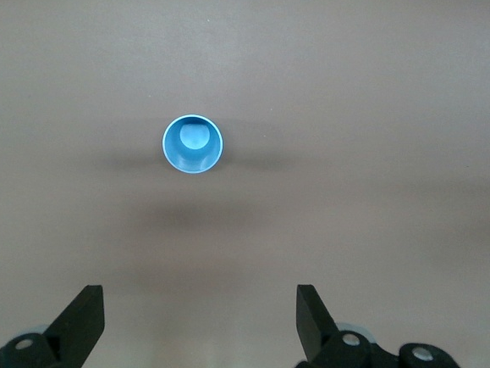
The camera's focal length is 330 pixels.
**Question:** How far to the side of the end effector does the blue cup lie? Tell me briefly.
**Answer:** It comes to 3.9 centimetres left.

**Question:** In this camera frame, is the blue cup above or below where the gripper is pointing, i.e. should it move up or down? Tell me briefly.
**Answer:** Up, in the camera frame.

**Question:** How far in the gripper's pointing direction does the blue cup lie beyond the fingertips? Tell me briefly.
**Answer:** 37.0 centimetres ahead.

